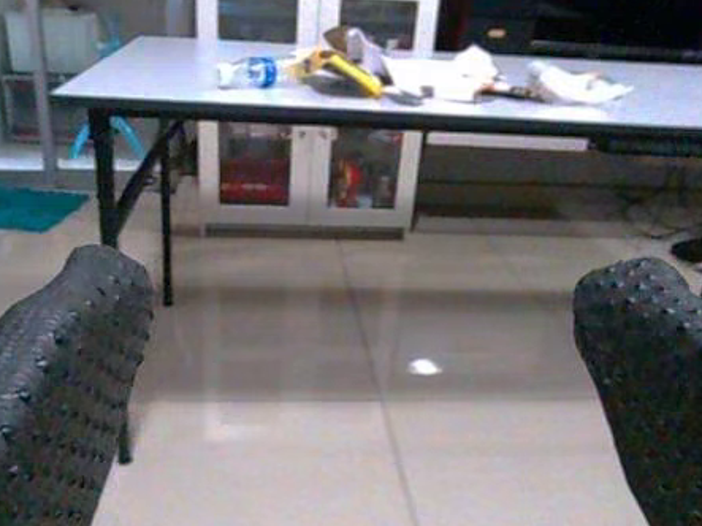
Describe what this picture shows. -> Two dark, studded gripper fingers frame a shiny tiled floor, with a folding-leg table holding a plastic bottle and crumpled items in front of a white glass-doored cabinet.
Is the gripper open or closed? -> It is open
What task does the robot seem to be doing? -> It may be approaching a cluttered table to pick up or clear items, though it isn't holding anything yet.
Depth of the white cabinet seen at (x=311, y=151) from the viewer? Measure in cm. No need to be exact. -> 199 centimetres
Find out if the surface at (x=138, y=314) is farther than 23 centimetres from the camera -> no
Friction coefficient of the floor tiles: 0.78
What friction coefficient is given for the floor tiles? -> 0.78
